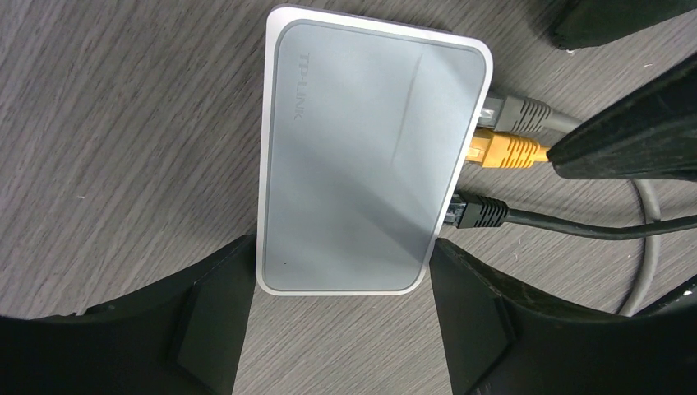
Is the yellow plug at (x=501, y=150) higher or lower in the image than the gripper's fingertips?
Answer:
higher
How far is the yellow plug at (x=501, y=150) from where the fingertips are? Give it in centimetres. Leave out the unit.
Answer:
7.2
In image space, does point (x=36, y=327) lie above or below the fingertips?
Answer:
below
